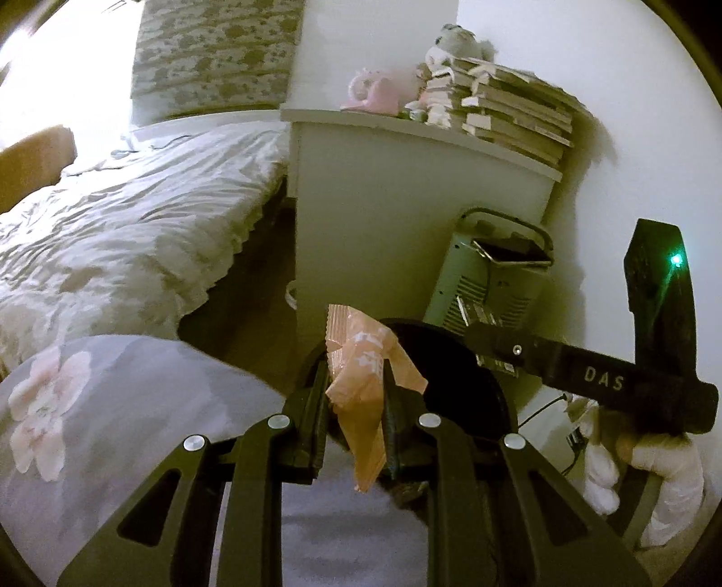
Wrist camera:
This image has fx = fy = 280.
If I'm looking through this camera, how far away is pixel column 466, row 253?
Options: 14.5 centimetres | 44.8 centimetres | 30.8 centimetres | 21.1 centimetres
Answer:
44.8 centimetres
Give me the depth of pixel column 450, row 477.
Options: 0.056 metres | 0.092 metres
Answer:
0.056 metres
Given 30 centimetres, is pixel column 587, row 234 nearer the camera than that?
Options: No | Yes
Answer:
No
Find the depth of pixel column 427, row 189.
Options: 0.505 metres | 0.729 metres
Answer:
0.505 metres
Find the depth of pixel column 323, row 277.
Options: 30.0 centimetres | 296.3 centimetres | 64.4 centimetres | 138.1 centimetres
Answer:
64.4 centimetres
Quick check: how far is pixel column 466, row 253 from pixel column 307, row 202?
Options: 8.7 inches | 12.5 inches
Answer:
12.5 inches
